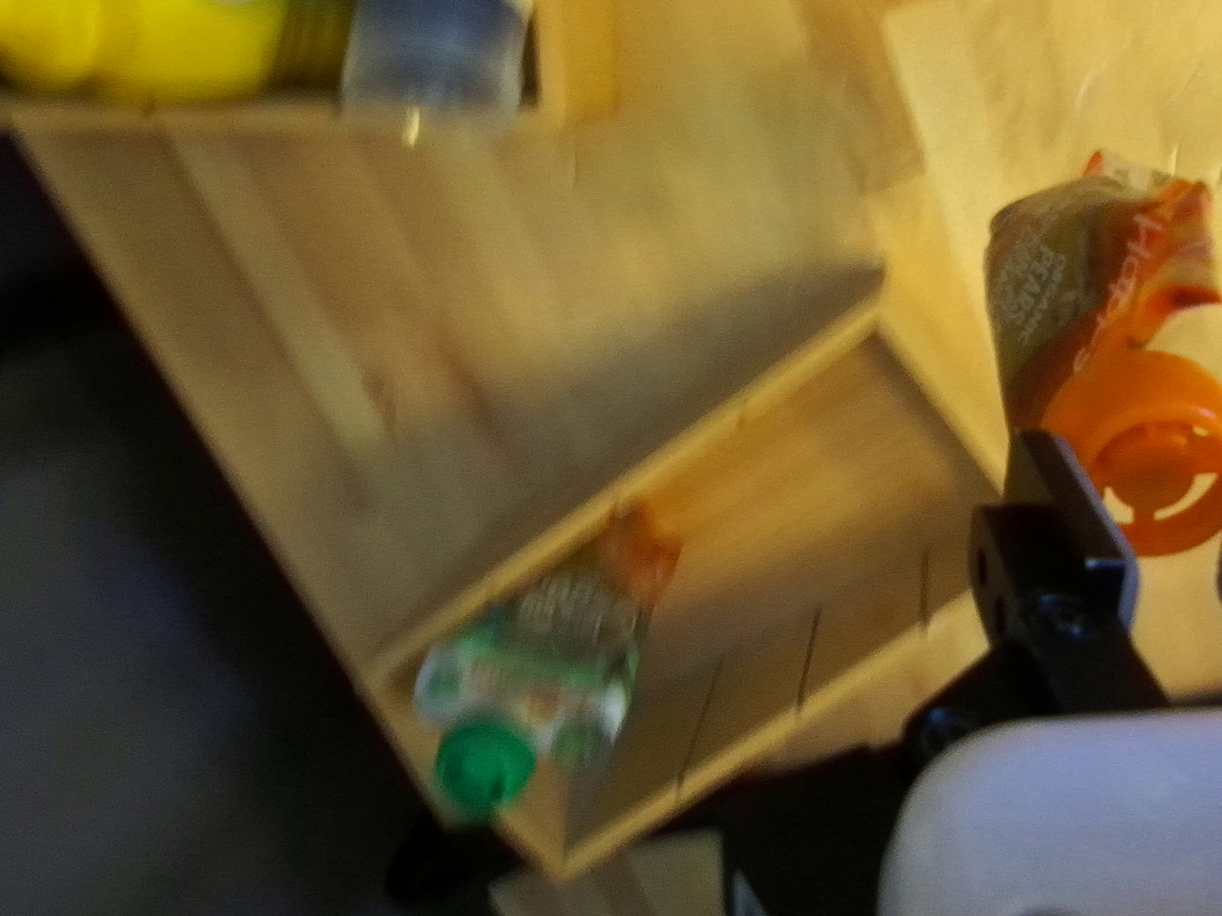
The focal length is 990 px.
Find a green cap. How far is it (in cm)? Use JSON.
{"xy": [486, 762], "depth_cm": 33.0}
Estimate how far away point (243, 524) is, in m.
0.689
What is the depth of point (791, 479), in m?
0.444
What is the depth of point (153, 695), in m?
0.601
